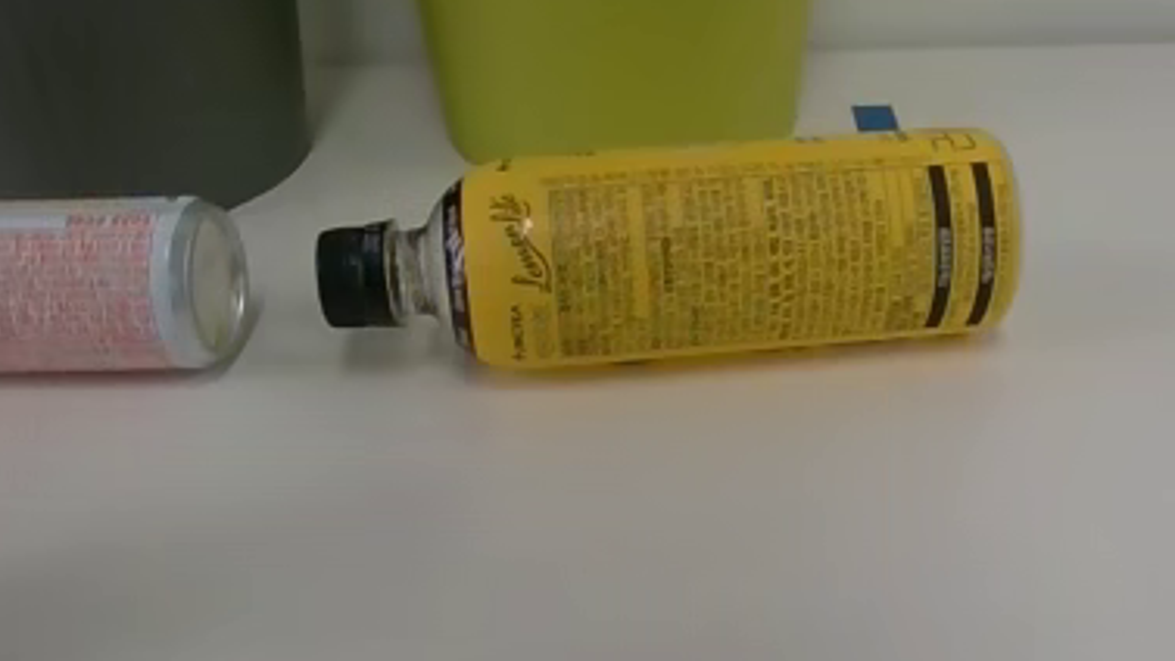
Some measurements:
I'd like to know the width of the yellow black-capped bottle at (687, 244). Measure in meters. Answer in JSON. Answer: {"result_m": 0.063}
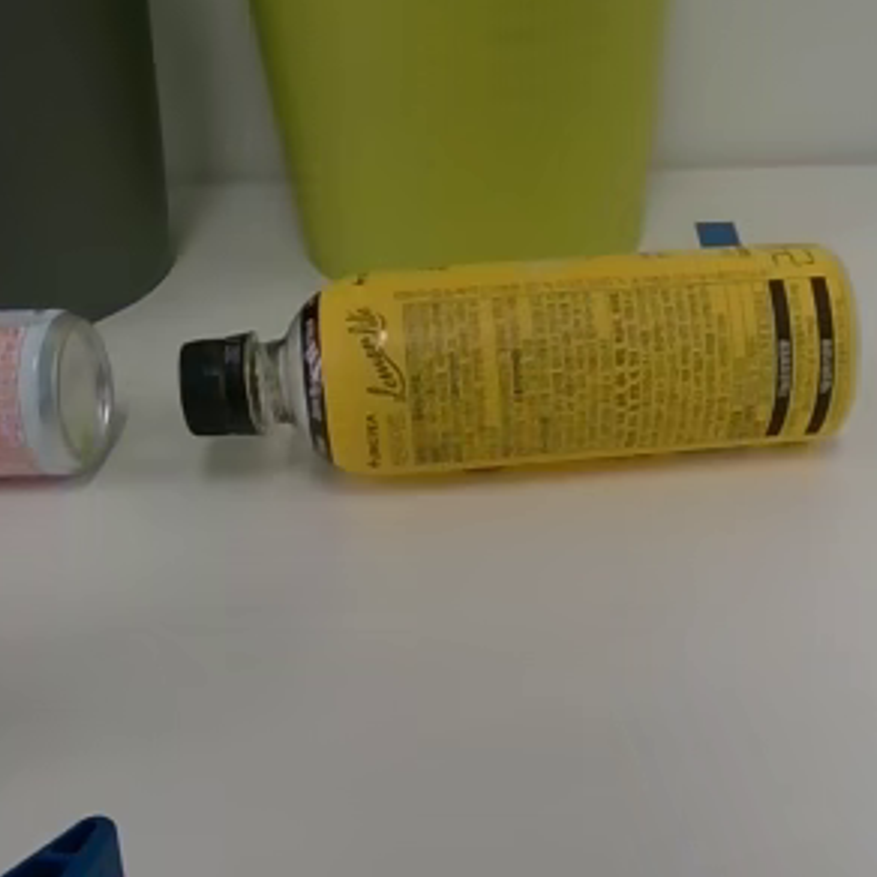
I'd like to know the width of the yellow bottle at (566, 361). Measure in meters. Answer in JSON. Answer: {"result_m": 0.063}
